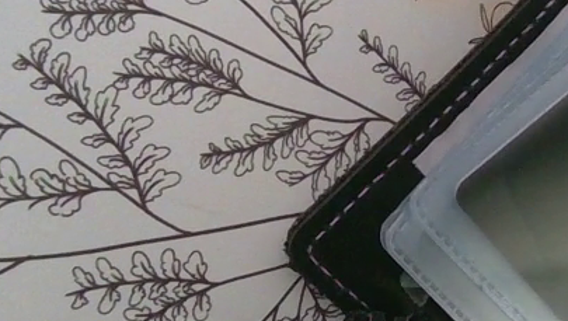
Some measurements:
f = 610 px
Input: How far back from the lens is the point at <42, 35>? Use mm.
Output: roughly 86 mm
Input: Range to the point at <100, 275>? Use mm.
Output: roughly 90 mm
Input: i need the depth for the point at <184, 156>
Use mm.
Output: roughly 91 mm
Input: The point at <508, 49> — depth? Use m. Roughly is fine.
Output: roughly 0.09 m
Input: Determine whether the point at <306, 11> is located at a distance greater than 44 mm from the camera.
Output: yes
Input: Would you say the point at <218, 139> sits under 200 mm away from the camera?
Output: yes
